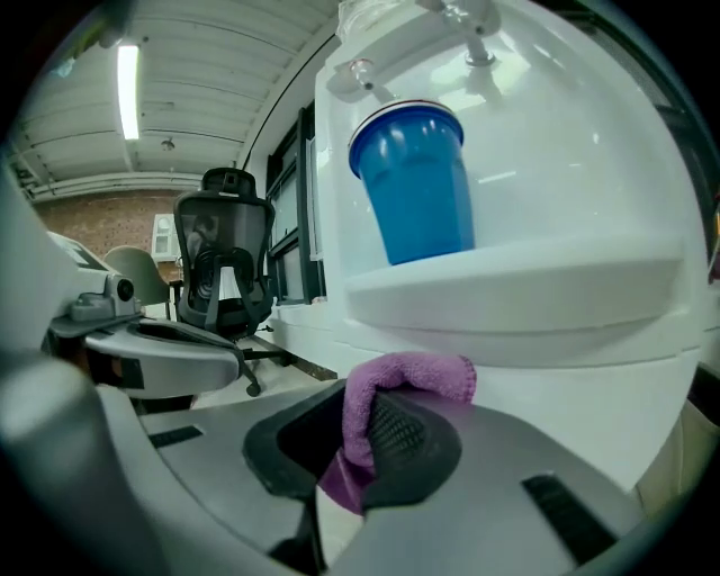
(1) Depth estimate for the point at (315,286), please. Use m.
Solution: 1.339
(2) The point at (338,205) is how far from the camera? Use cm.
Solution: 14.8
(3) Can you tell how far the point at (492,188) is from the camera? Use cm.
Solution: 8.6
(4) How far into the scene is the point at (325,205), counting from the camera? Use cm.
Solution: 15.5
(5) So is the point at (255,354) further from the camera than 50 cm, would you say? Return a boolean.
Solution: true
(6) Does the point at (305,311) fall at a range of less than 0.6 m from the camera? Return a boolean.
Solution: false
